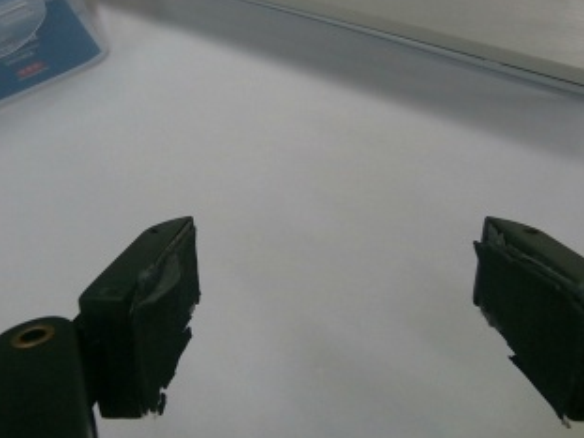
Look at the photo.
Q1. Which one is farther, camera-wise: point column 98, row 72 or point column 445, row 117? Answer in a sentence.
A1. In terms of distance to the camera, between point column 98, row 72 and point column 445, row 117 the larger belongs to point column 98, row 72.

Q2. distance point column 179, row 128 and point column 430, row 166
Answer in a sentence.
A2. The distance from point column 179, row 128 to point column 430, row 166 is 6.1 inches.

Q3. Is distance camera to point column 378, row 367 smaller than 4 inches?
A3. No.

